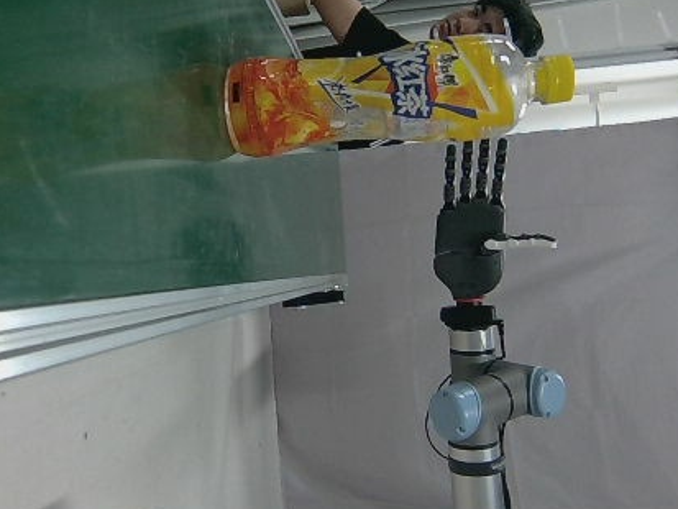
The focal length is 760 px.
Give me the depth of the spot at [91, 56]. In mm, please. 263 mm
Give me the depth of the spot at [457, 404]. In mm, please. 1097 mm
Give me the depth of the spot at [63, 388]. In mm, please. 660 mm
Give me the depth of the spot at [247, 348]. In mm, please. 1396 mm
